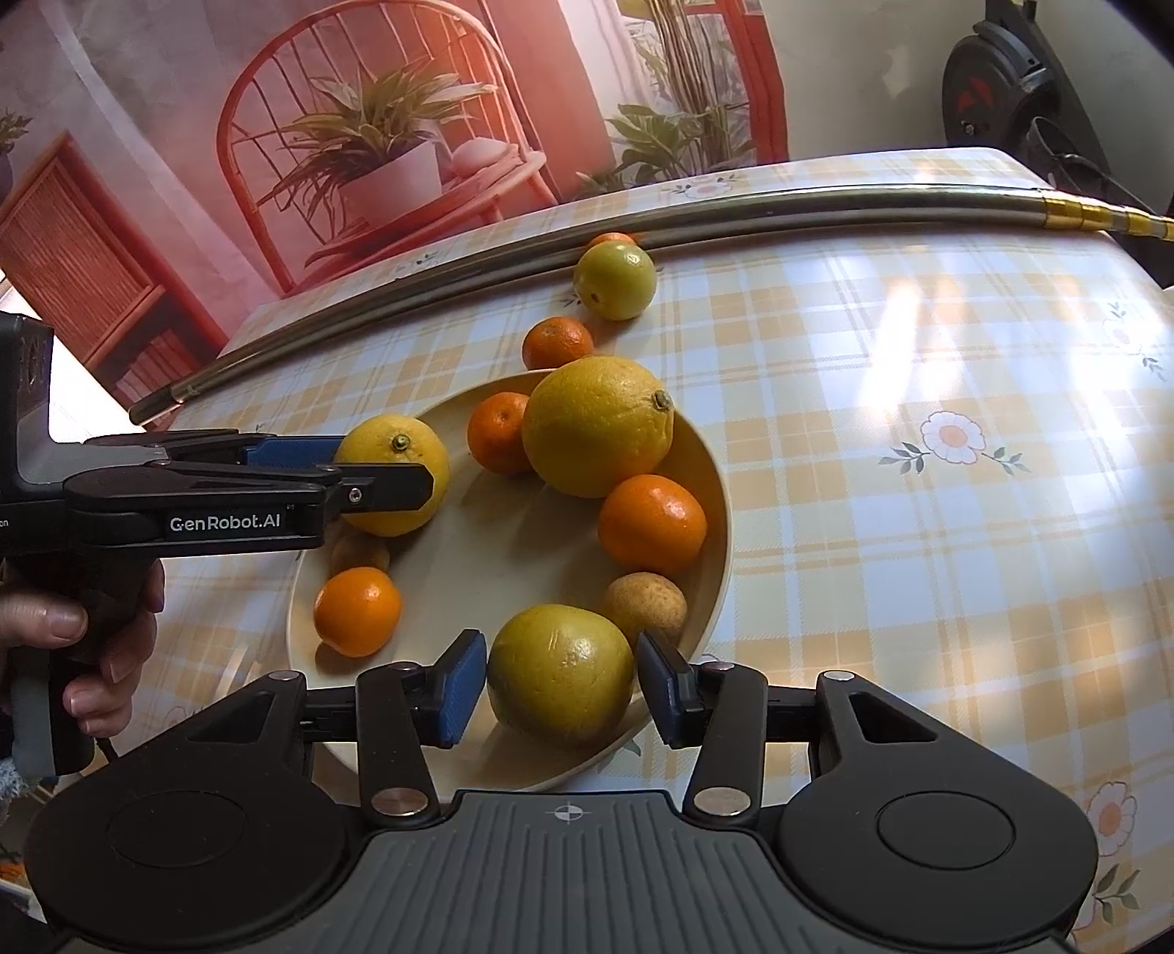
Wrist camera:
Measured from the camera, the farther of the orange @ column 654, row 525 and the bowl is the bowl.
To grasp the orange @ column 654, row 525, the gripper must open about 37 millimetres.
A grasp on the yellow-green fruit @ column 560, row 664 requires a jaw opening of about 35 millimetres.
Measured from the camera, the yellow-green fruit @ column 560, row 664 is 122 millimetres away.
